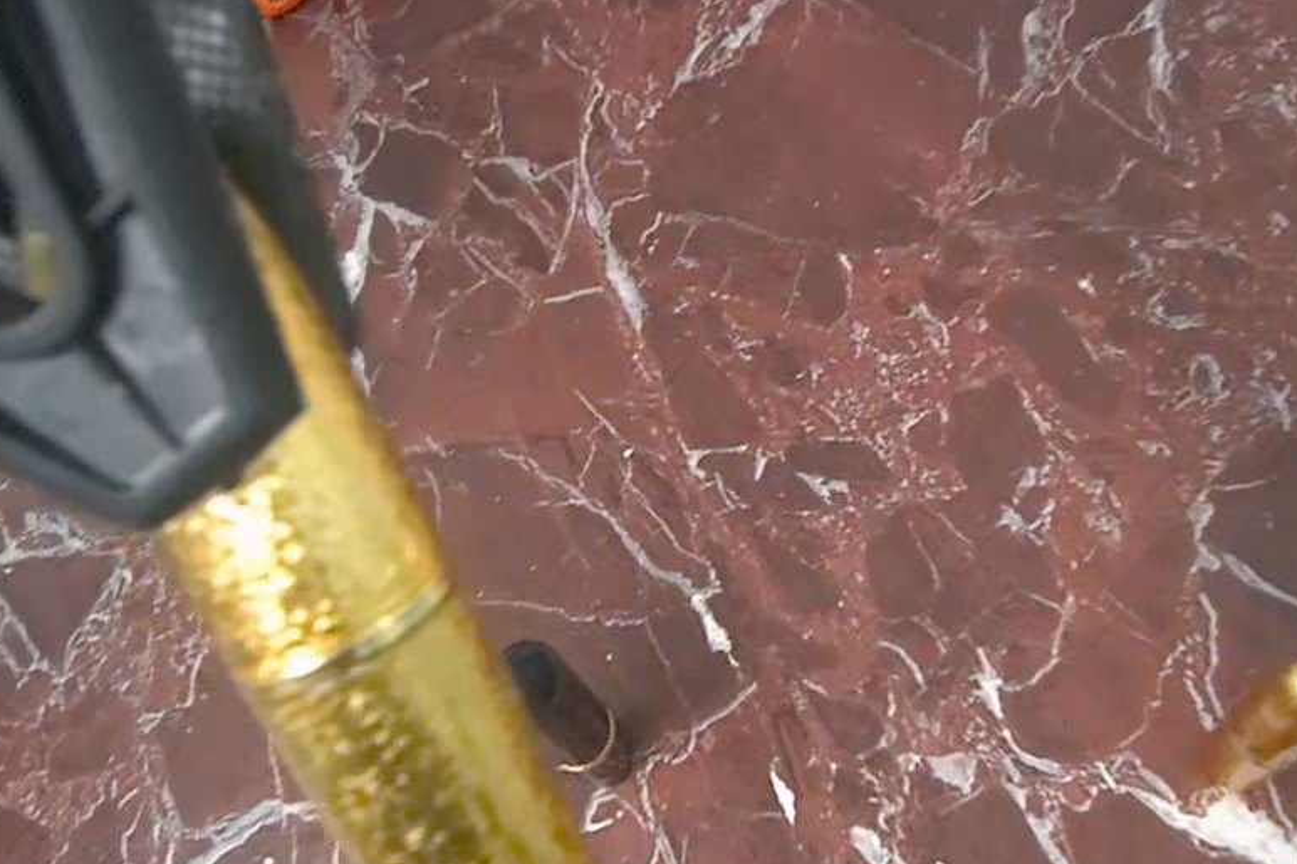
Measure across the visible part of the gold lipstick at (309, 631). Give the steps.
Physical size ≈ 1.8 cm
Edge pixels: (231, 671), (449, 563)
Size in the image = sqrt((449 - 231)^2 + (671 - 563)^2) = 243 px
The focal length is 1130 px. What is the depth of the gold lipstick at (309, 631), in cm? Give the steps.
Distance = focal length * physical size / size in the image = 1130 * 1.8 / 243 = 8.4 cm
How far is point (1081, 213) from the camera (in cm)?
39.8
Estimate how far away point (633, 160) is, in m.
0.441
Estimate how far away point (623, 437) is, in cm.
39.0
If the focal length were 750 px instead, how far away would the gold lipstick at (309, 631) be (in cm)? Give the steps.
Distance = focal length * physical size / size in the image = 750 * 1.8 / 243 = 5.6 cm
